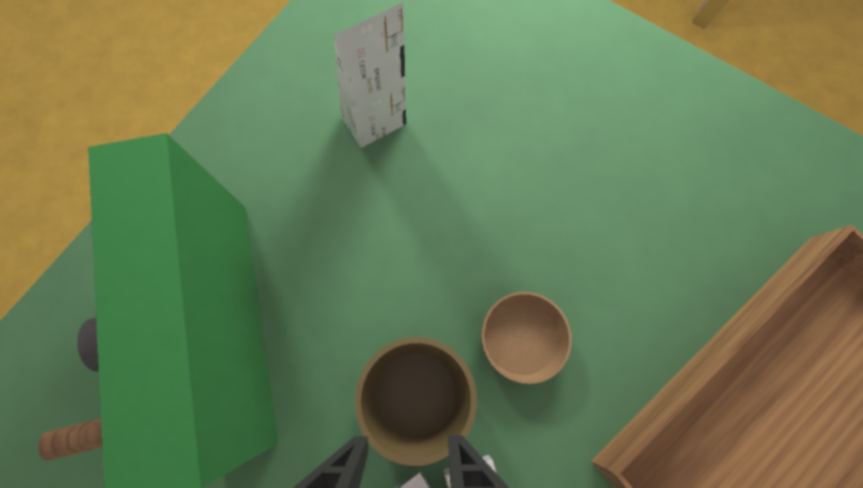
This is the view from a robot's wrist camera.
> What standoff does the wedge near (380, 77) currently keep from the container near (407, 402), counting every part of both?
About 14.9 cm.
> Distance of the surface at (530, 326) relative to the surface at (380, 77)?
About 19.0 cm.
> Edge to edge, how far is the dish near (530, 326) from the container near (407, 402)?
About 1.9 cm.
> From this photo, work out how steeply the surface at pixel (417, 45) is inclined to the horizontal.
About 0 deg.
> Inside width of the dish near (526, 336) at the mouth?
About 5.5 cm.
